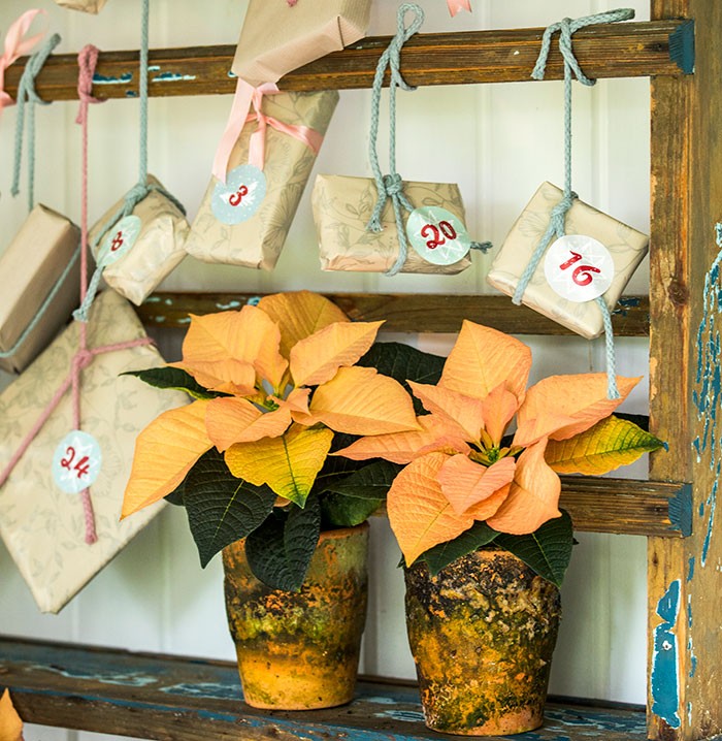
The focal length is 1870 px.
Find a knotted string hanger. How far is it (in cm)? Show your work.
Location: (567, 194)
Edges: (567, 18), (608, 395)
Span in the image = sqrt((608 - 567)**2 + (395 - 18)**2) = 379 px
True span ~ 28.1 cm
Depth = focal length * true span / span in the image = 1870 * 28.1 / 379 = 138.6 cm
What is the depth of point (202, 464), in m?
1.439
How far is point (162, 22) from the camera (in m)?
1.707
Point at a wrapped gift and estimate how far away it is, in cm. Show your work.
Location: (264, 188)
Edges: (219, 260), (314, 93)
Span in the image = sqrt((314 - 219)**2 + (260 - 93)**2) = 192 px
True span ~ 15.4 cm
Depth = focal length * true span / span in the image = 1870 * 15.4 / 192 = 150.0 cm
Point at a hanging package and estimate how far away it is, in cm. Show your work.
Location: (568, 232)
Edges: (568, 19), (568, 328)
Span in the image = 328 - 19 = 309 px
True span ~ 22.9 cm
Depth = focal length * true span / span in the image = 1870 * 22.9 / 309 = 138.6 cm
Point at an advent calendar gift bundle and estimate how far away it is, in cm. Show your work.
Location: (390, 201)
Edges: (392, 274), (400, 7)
Span in the image = sqrt((400 - 392)**2 + (274 - 7)**2) = 267 px
True span ~ 20.6 cm
Depth = focal length * true span / span in the image = 1870 * 20.6 / 267 = 144.3 cm
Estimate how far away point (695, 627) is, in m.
1.394
